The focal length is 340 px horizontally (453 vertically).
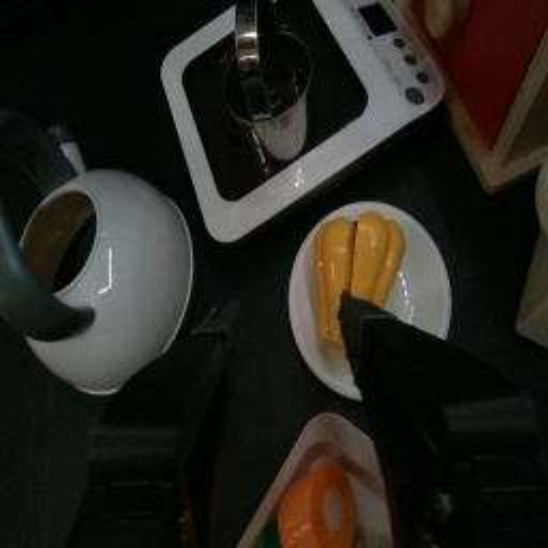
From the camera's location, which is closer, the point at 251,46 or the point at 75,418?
the point at 251,46

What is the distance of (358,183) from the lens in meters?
0.251

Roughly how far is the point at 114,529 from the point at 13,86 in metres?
0.472

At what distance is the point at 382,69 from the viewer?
0.769 ft

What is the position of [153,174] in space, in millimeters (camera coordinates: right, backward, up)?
(-109, -298, 65)

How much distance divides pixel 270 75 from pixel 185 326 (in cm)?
13.8

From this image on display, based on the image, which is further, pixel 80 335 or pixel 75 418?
pixel 75 418

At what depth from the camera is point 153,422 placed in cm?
7.2

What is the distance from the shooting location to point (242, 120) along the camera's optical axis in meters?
0.204

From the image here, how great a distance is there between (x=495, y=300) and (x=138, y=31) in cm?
39.8

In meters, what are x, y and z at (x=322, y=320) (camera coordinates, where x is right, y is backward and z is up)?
(0.028, -0.202, -0.021)

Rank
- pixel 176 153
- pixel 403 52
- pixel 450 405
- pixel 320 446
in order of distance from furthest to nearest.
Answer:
pixel 176 153
pixel 403 52
pixel 320 446
pixel 450 405

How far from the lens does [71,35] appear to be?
1.312 ft

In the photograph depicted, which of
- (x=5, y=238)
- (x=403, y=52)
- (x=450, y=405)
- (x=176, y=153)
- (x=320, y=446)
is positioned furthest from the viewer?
(x=176, y=153)

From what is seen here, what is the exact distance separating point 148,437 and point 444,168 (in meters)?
0.239

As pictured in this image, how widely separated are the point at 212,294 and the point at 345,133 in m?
0.126

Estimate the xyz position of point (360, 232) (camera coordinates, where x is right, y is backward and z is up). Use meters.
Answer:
(0.047, -0.186, 0.017)

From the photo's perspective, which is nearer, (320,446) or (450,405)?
(450,405)

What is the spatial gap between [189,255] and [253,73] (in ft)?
0.354

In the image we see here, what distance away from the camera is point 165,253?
0.739ft

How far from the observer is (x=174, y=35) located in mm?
356

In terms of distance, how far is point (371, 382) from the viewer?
11.9 cm

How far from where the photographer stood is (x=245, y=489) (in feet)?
0.669
